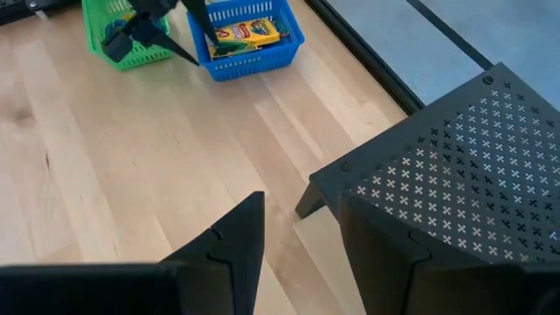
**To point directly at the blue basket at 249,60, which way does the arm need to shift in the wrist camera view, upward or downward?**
up

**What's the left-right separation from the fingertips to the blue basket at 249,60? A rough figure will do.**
left by 0.05 m

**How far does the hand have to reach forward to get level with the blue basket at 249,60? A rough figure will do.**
0.34 m

